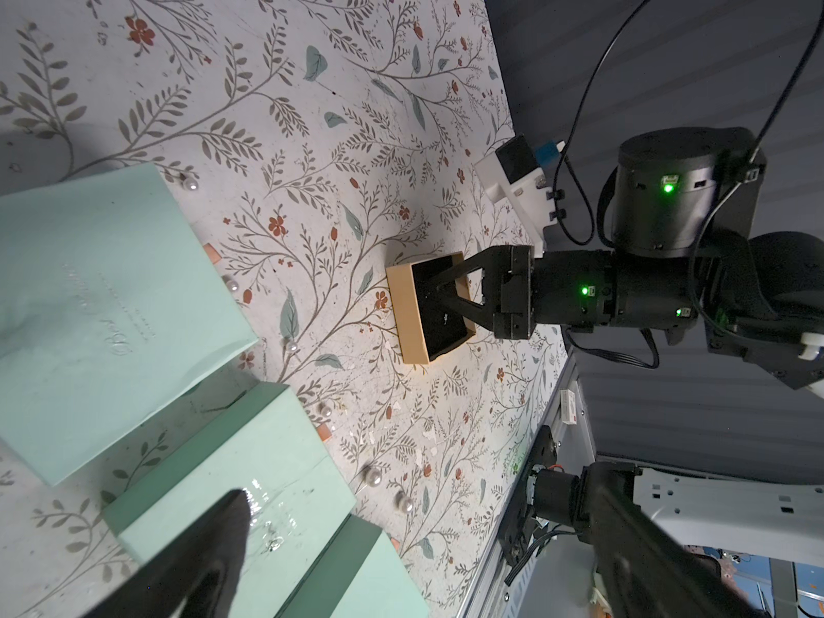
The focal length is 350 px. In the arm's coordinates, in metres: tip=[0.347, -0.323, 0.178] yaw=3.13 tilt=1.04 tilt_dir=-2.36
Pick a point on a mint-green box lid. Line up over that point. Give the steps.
Mint-green box lid: at (259, 451)
Going straight down, the gripper lands at: (228, 449)
Gap right in the image ~ 0.017 m
Gap up in the image ~ -0.003 m
Image right, in the arm's axes = (cos(yaw), sin(yaw)) = (cos(3.13), sin(3.13)) = (-1.000, 0.012)
Image up, in the arm's axes = (-sin(yaw), cos(yaw)) = (-0.012, -1.000)
Move = gap right * image right + gap up * image up = 0.017 * (-1.000, 0.012) + (-0.003) * (-0.012, -1.000) = (-0.017, 0.003) m
New position = tip + move = (0.347, -0.323) + (-0.017, 0.003) = (0.330, -0.320) m
Length of the move = sqrt((-0.017)**2 + 0.003**2) = 0.017 m
Already lined up (within 0.02 m)? 0.017 < 0.02, so yes
